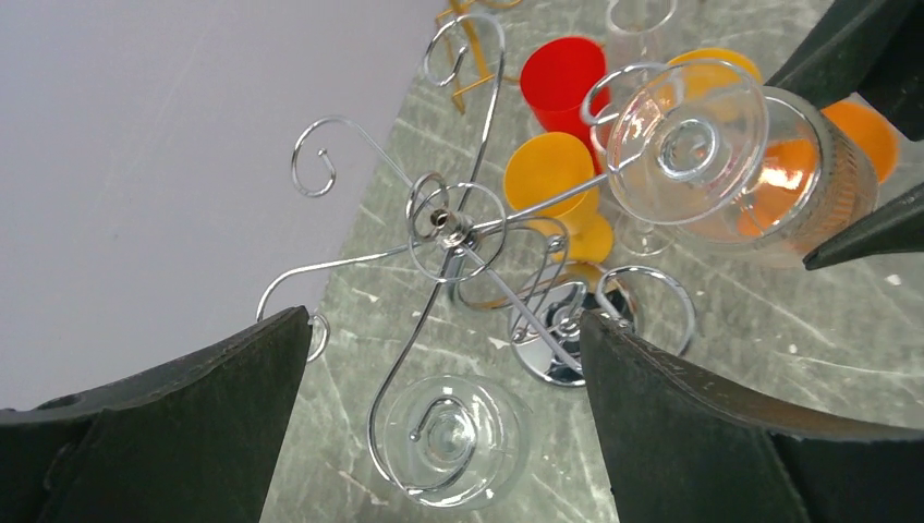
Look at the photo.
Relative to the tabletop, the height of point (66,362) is 10.5 inches.
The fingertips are 15.8 inches off the tabletop.
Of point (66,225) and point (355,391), point (355,391) is lower.
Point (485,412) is 0.0 inches above the tabletop.
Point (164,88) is 11.9 inches above the tabletop.
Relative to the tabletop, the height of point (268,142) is 6.9 inches.
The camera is 21.0 inches above the tabletop.
